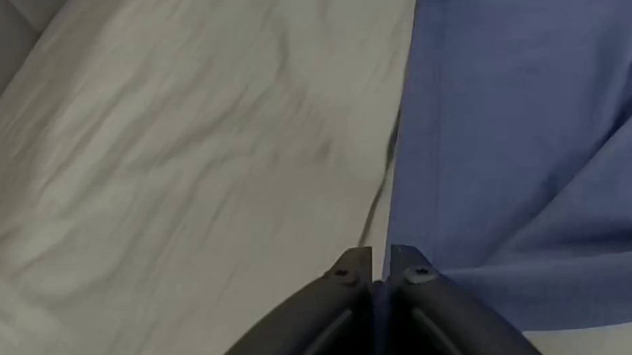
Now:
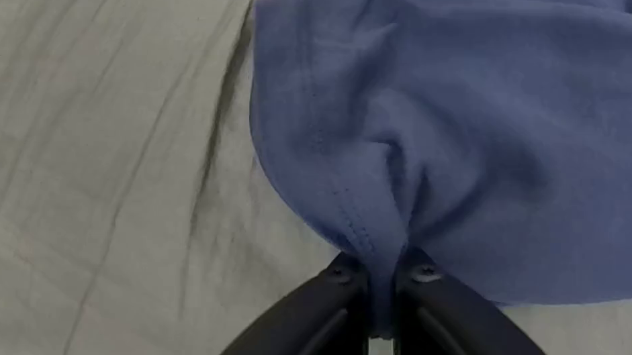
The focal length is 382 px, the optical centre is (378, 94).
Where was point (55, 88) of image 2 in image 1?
[177, 293]
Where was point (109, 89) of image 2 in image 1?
[228, 310]
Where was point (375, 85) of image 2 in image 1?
hidden
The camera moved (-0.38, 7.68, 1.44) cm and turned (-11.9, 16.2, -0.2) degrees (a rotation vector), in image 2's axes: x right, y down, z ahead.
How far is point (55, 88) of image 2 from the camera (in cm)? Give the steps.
Same point in image 1: (177, 293)
Lens distortion: too large to triangulate
Depth: about 13.7 cm
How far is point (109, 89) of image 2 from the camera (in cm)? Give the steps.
Same point in image 1: (228, 310)
Lens distortion: too large to triangulate
Depth: about 13.8 cm
